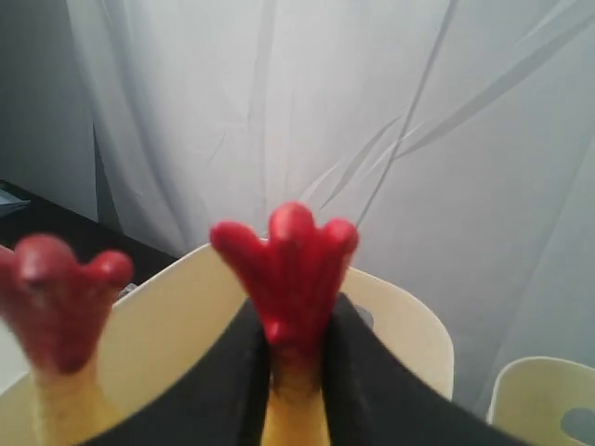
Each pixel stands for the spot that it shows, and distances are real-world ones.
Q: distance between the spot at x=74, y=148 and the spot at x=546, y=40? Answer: approx 79.4 centimeters
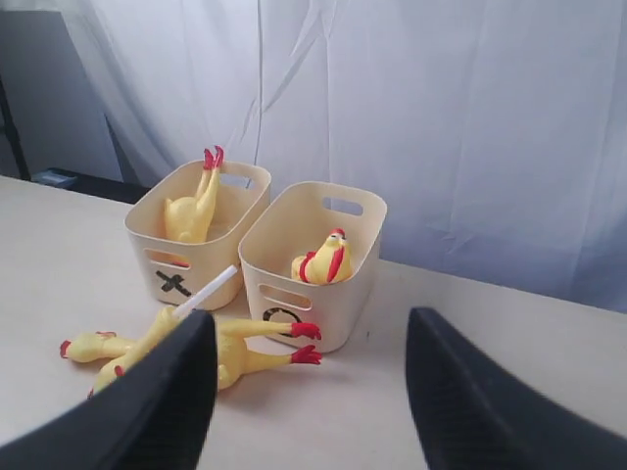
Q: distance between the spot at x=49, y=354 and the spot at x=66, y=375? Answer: approx 5.4 centimeters
